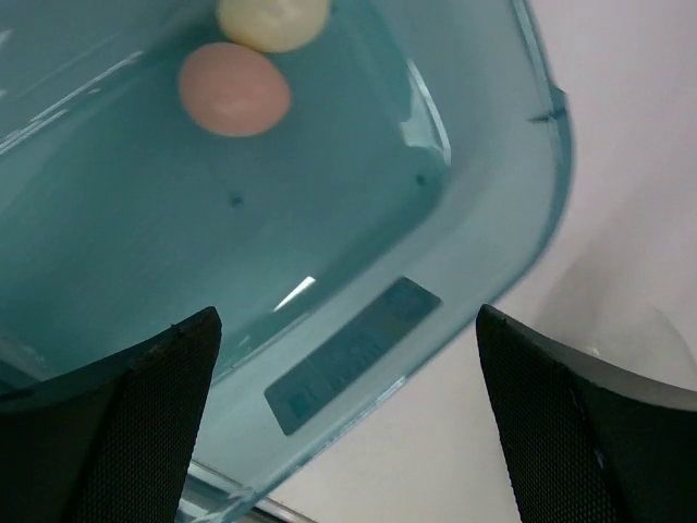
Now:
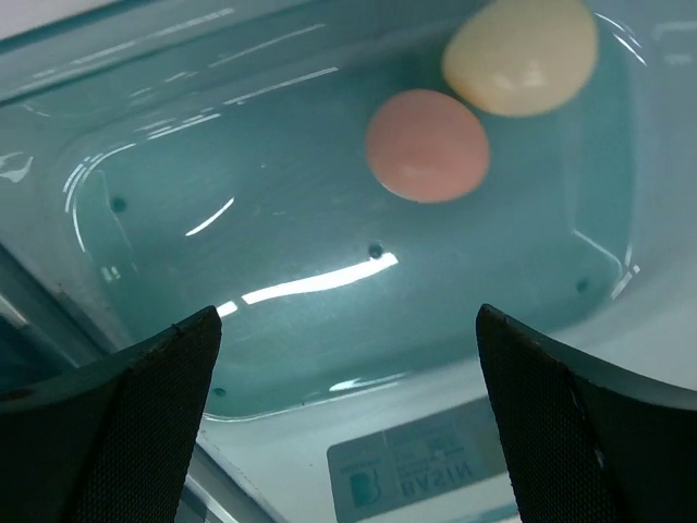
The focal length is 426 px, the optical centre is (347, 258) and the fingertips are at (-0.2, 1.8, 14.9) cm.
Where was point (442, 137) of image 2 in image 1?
[236, 73]
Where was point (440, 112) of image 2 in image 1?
[228, 55]
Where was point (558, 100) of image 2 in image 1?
[319, 25]
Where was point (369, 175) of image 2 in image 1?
[196, 128]
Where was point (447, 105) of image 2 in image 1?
[231, 49]
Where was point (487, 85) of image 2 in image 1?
[257, 27]
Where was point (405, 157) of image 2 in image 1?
[214, 97]
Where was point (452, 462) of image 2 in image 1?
[366, 349]
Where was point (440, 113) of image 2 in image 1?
[228, 56]
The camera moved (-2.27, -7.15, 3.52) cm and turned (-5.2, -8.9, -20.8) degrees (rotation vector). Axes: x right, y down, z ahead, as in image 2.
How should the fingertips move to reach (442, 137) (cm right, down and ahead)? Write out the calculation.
In image 1: (236, 73)
Lens distortion: small
Without the rotation = (236, 73) rotated by (5.2, 8.9, 20.8) degrees = (381, 12)
Disparity in y = 12 − 137 = -125 px
Pixels from centre = 12 − 258 = -246 px
Depth = (focal length × move down − pixels from centre × move ahead) / disparity = (426 × (-7.15) − (-246) × 3.52) / (-125) = (-3045.9 − (-865.92)) / (-125) = -2179.98 / (-125) = 17.4 cm
Right of the camera = (x − centre x) × depth / focal length = (442 − 347) × 17.4 / 426 = 3.9 cm
Down from the camera = (y − centre y) × depth / focal length = (137 − 258) × 17.4 / 426 = -4.9 cm
Offset = (right, down, depth) − fingertips = (3.9, -4.9, 17.4) − (-0.2, 1.8, 14.9) = (4.1, -6.7, 2.5) cm
Is that point where the fingertips would close? no
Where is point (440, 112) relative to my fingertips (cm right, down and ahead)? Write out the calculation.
In image 1: (228, 55)
Lens distortion: small
Without the rotation = (228, 55) rotated by (5.2, 8.9, 20.8) degrees = (380, -9)
Disparity in y = -9 − 112 = -121 px
Pixels from centre = -9 − 258 = -267 px
Depth = (focal length × move down − pixels from centre × move ahead) / disparity = (426 × (-7.15) − (-267) × 3.52) / (-121) = (-3045.9 − (-939.84)) / (-121) = -2106.06 / (-121) = 17.4 cm
Right of the camera = (x − centre x) × depth / focal length = (440 − 347) × 17.4 / 426 = 3.8 cm
Down from the camera = (y − centre y) × depth / focal length = (112 − 258) × 17.4 / 426 = -6.0 cm
Offset = (right, down, depth) − fingertips = (3.8, -6.0, 17.4) − (-0.2, 1.8, 14.9) = (4.0, -7.8, 2.5) cm
Is that point where the fingertips would close? no
